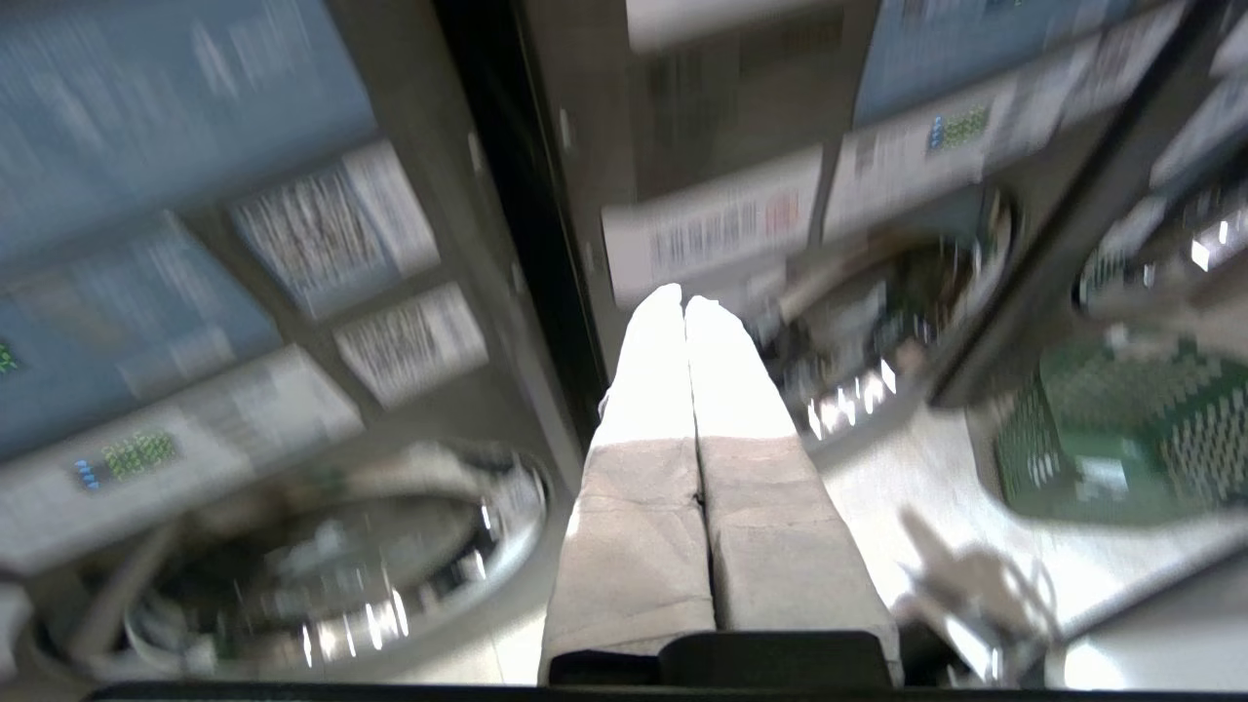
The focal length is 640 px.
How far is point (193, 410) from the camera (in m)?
0.428
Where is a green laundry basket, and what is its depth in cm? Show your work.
Position in the image: (1119, 401)
Edge pixels: (1121, 332), (1121, 524)
Apparent span = 524 - 332 = 192 px
True span: about 37.4 cm
Depth = focal length * true span / apparent span = 640 * 37.4 / 192 = 124.7 cm
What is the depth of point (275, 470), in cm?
51.4
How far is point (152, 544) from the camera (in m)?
0.514
